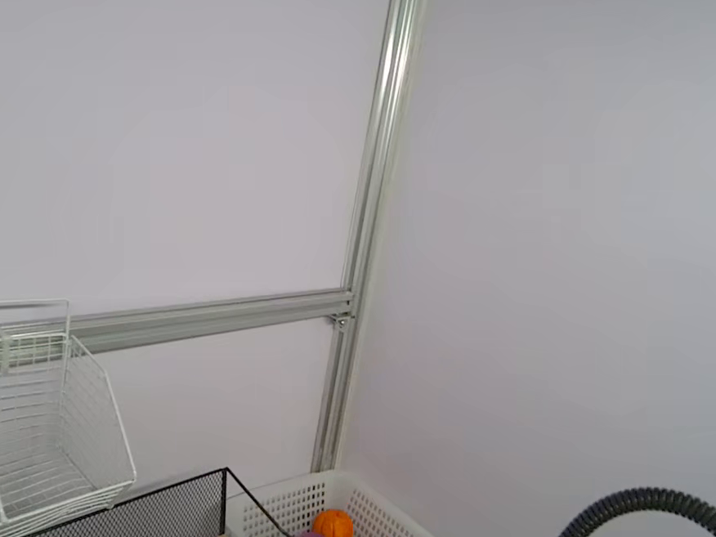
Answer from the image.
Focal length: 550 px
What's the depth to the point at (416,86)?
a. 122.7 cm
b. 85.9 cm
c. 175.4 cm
b
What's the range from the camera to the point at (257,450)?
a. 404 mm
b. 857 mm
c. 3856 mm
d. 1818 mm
b
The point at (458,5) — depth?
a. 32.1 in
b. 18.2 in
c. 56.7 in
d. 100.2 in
a
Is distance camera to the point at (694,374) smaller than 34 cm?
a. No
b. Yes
a
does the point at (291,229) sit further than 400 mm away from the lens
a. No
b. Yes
b
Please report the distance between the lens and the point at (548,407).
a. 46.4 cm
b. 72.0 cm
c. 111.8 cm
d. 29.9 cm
b
